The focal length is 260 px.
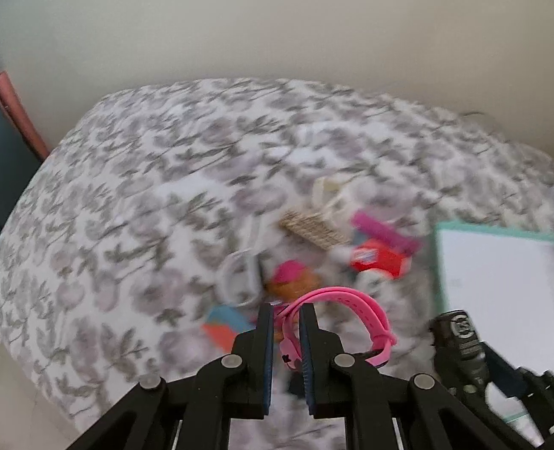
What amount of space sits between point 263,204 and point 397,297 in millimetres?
190

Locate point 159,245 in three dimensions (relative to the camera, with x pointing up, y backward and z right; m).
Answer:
(-0.023, -0.306, -0.149)

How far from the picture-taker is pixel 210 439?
4.3 cm

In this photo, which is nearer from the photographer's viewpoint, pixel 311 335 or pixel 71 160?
pixel 311 335

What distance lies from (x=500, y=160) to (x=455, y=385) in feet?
1.46

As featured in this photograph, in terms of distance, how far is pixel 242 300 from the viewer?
10.29 inches

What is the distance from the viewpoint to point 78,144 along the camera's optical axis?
484mm

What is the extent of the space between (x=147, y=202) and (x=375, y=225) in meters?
0.30

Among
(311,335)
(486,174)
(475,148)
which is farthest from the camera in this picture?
(475,148)

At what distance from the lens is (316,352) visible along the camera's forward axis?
0.08m

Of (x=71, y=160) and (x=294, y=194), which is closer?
(x=294, y=194)

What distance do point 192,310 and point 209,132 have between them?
0.974 ft

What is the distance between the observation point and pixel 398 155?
0.35m

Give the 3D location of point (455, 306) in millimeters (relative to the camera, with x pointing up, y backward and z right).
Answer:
(-86, -230, 197)

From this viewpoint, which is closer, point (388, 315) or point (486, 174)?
point (388, 315)

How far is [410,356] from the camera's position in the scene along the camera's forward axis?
21.2cm

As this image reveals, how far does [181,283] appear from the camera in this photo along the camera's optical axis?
276mm

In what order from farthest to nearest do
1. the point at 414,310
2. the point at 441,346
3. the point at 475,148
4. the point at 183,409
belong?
the point at 475,148
the point at 414,310
the point at 441,346
the point at 183,409

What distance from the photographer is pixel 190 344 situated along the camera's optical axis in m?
0.24

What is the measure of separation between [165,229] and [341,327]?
9.55 inches

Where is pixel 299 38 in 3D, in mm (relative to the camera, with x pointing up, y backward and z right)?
(383, -434, 44)

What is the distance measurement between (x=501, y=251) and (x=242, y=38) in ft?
2.01

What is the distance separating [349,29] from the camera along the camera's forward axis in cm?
39.0
